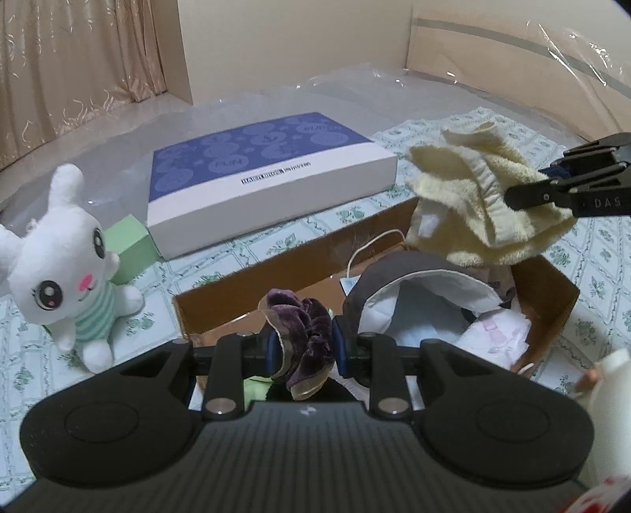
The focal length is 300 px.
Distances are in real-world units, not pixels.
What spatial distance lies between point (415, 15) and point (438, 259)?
1741mm

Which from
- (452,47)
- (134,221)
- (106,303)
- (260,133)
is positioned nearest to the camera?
(106,303)

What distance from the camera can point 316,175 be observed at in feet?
1.220

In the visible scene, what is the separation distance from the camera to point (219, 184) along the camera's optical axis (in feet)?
1.202

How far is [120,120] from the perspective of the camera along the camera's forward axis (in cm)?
103.6

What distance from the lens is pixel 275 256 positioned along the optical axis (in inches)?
10.22

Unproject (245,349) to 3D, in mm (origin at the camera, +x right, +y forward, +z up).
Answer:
(-22, 100, -36)

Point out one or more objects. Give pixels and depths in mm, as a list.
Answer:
- box (551,300): 232 mm
- scrunchie (303,335): 134 mm

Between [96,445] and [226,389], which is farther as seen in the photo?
[226,389]

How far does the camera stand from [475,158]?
18.6 cm

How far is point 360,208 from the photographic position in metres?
0.407

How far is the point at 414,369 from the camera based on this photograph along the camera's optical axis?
91 mm

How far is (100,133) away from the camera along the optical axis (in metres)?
0.945

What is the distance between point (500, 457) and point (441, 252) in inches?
8.16

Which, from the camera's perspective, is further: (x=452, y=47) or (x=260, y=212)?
(x=452, y=47)

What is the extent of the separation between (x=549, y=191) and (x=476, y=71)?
56.00 inches

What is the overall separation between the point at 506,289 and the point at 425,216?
4.70 inches

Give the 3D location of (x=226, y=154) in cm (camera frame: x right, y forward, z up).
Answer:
(-12.9, 43.9, 15.2)
